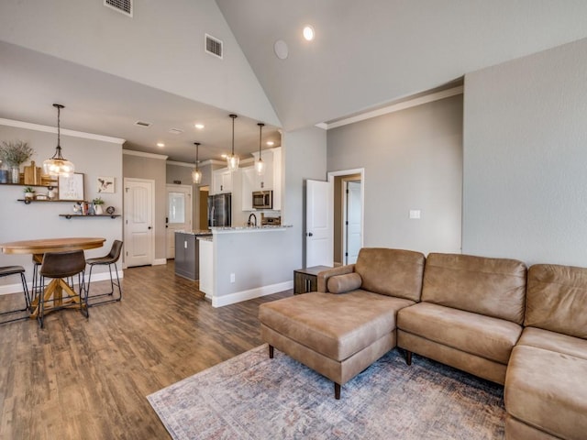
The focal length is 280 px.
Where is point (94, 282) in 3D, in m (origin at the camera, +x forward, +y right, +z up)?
(5.22, -3.73, -1.18)

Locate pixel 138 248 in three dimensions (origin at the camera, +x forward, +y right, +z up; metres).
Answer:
(6.76, -3.76, -0.70)

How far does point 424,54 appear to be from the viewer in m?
2.85

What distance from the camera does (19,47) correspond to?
2451 mm

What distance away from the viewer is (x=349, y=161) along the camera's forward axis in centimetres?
521

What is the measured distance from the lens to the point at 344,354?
6.18 ft

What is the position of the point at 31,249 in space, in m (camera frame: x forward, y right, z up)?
(3.25, -3.06, -0.35)

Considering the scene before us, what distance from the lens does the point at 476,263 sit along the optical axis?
2.52 meters

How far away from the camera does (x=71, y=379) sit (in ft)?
7.14

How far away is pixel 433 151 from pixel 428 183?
1.57ft

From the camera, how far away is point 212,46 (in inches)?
144

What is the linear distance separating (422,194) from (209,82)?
3481 millimetres

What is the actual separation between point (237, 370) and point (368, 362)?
42.2 inches

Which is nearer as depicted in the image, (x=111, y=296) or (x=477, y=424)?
(x=477, y=424)

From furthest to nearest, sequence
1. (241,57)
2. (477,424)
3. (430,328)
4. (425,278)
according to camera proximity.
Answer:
(241,57), (425,278), (430,328), (477,424)

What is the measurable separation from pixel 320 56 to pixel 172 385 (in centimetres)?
377

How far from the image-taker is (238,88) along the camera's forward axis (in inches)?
159

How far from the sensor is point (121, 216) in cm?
566

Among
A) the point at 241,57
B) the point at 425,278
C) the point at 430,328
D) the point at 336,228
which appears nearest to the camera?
the point at 430,328

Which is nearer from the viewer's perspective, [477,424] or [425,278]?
[477,424]

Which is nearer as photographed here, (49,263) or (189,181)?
(49,263)

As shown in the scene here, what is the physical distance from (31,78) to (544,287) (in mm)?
5285

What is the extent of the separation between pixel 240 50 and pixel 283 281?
145 inches
